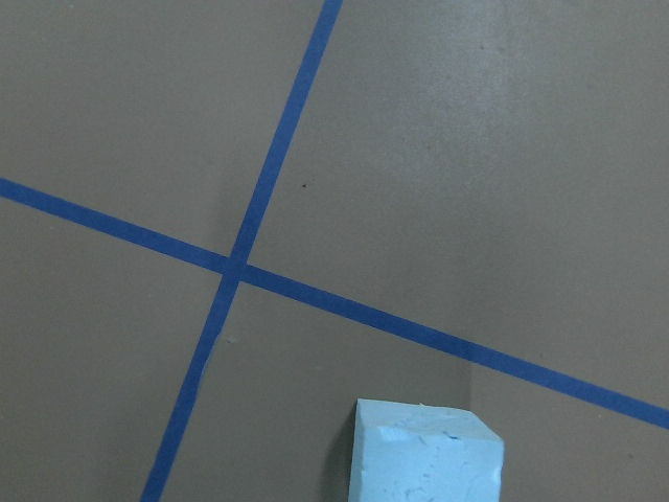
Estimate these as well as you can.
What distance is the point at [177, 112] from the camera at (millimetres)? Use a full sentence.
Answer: The range from the camera to the point at [177, 112] is 272 millimetres.
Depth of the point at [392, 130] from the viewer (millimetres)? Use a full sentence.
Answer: The camera depth at the point at [392, 130] is 271 millimetres.
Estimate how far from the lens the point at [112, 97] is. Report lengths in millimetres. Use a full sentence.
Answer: The camera sees the point at [112, 97] at a depth of 273 millimetres.
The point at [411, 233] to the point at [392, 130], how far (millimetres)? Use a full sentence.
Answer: The distance of the point at [411, 233] from the point at [392, 130] is about 59 millimetres.
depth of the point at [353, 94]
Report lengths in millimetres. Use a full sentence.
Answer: The camera sees the point at [353, 94] at a depth of 272 millimetres.
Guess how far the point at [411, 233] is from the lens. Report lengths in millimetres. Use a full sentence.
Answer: The point at [411, 233] sits 267 millimetres from the camera.
